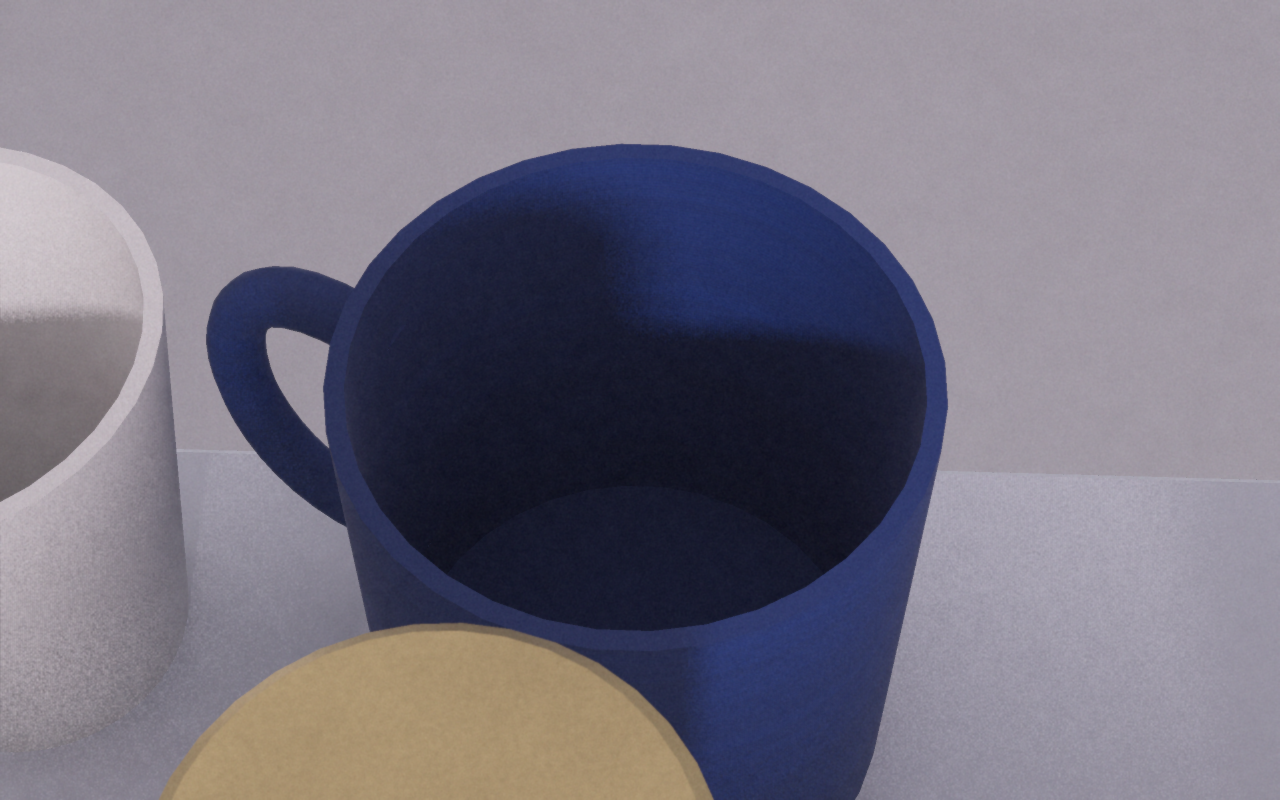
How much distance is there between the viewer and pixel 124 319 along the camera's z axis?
13.32 inches

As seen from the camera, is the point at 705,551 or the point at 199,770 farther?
the point at 705,551

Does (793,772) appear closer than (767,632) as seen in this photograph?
No

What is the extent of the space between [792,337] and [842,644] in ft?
0.23

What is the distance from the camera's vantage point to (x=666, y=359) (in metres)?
0.36

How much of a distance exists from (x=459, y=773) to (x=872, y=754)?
0.17m

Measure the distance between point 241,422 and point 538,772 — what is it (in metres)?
0.17

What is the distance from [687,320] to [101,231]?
0.10 meters

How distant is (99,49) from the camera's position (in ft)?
4.67

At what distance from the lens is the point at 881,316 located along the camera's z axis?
31.0 cm

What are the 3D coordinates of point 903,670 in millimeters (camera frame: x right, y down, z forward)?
(49, 50, 374)

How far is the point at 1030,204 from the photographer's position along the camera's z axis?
134.2 centimetres

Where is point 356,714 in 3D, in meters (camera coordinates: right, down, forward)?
(-0.029, 0.032, 0.204)

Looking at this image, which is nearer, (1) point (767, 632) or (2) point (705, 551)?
(1) point (767, 632)

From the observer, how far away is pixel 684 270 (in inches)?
13.27

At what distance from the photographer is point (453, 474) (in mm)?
361

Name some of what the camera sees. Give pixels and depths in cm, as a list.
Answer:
- mug (629, 439): 38.0 cm

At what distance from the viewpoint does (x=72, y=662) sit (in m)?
0.34
